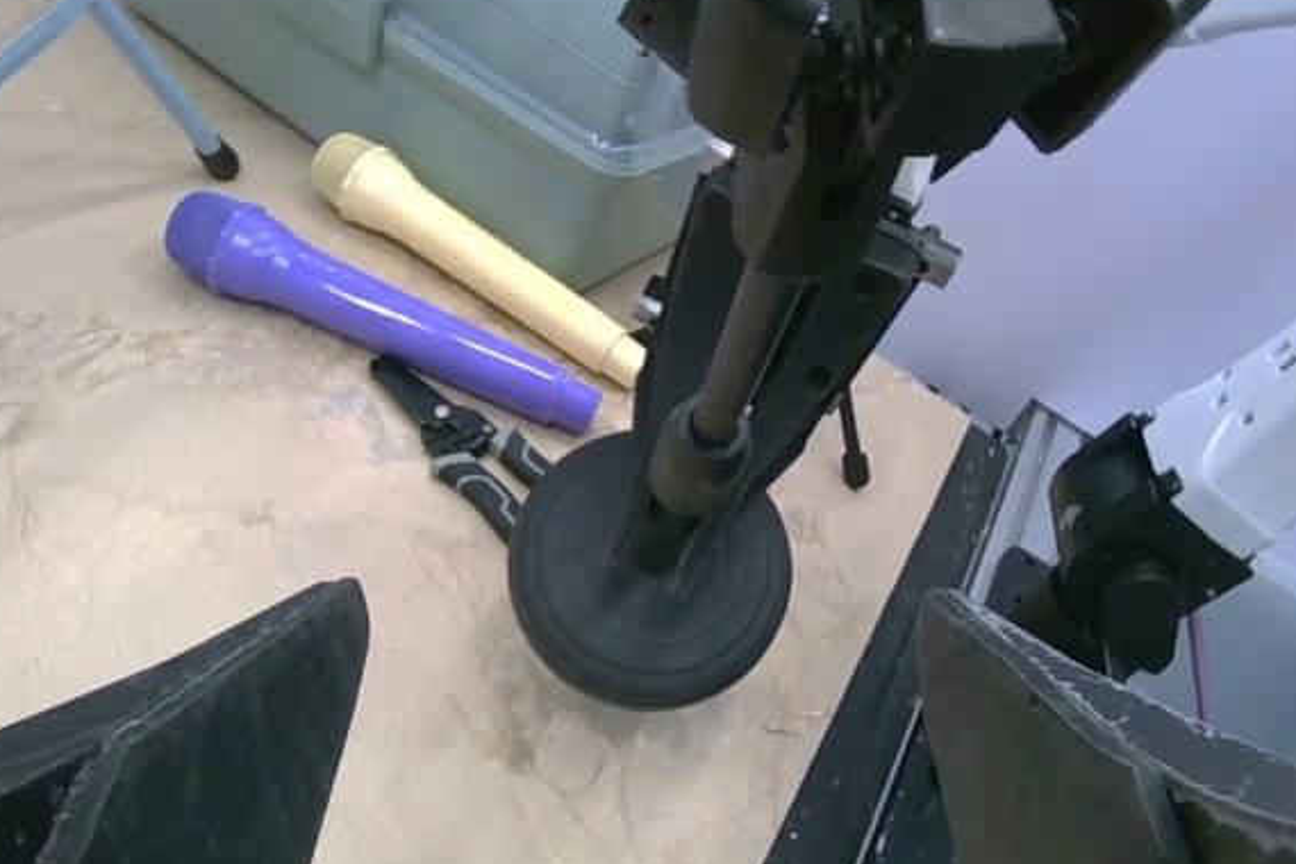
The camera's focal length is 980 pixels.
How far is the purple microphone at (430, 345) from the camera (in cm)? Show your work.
Physical size ≈ 23.1 cm
Edges: (171, 215), (588, 424)
Size in pixels = √((588 − 171)² + (424 − 215)²) = 466 px
Depth = focal length × physical size / size in pixels = 980 × 23.1 / 466 = 48.6 cm
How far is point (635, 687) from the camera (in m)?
0.347
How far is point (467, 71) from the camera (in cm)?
54.8
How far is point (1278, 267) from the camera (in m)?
0.643
